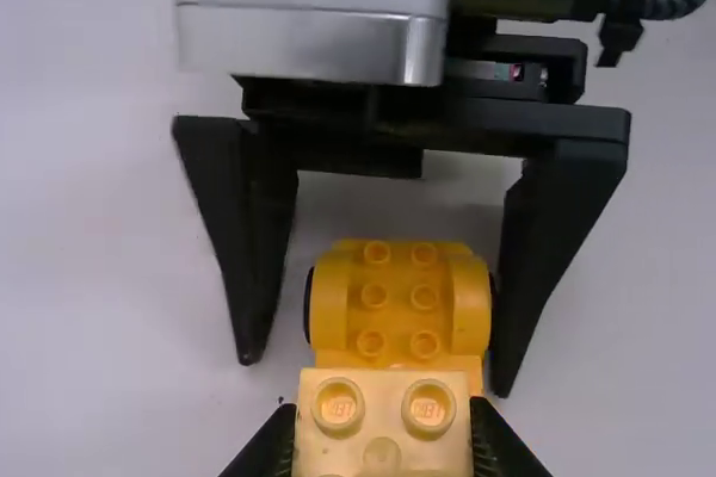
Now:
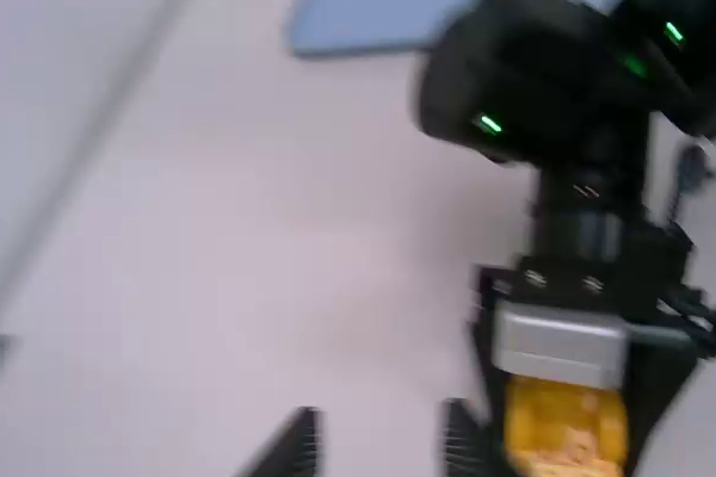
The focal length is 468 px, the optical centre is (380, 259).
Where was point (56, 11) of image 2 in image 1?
out of view
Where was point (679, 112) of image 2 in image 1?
moved
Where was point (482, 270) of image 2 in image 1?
moved
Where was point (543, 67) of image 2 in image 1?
moved
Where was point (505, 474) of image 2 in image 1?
on the gripper
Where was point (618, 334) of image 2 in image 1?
moved
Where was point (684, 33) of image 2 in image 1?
moved
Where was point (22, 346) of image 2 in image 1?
out of view
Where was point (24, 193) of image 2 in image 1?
out of view
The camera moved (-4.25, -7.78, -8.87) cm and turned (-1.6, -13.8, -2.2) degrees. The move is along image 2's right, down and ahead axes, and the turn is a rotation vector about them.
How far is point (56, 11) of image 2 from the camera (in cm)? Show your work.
Match in image 1: out of view, so can't triangulate
Depth ~ 45.8 cm
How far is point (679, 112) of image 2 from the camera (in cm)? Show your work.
Match in image 1: it moved, so can't triangulate
Depth ~ 19.3 cm
